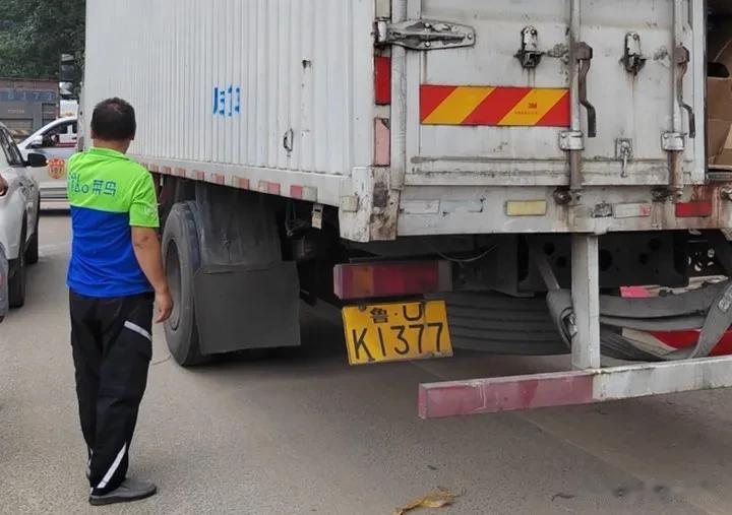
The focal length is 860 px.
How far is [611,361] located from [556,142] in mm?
995

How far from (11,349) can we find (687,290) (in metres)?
5.35

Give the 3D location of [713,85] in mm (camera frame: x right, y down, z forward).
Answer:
(1703, -843, 4215)

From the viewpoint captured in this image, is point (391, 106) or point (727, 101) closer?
point (391, 106)

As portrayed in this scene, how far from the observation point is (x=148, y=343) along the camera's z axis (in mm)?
4109

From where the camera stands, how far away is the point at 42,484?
168 inches

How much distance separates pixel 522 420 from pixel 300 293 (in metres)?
1.96

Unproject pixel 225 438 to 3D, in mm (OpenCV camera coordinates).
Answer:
(-808, 1039, 4934)

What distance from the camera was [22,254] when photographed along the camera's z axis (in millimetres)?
8617

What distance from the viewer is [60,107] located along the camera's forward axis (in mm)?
25375

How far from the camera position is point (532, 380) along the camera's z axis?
330 cm

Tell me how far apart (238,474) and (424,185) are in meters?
1.99

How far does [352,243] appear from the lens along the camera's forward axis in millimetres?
4352

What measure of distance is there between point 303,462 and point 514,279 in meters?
1.50

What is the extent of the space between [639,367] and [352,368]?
10.8 ft

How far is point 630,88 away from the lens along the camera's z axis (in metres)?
3.55

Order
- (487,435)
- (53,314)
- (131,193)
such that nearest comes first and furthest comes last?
1. (131,193)
2. (487,435)
3. (53,314)

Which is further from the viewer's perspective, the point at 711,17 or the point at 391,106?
the point at 711,17

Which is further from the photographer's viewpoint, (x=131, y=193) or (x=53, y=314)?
(x=53, y=314)

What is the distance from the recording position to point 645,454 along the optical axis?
4.73 metres

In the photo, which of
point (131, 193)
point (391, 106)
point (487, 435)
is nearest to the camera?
point (391, 106)

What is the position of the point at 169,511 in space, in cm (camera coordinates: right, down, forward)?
(-91, 117, 396)

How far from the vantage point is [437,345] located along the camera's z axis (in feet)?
12.8
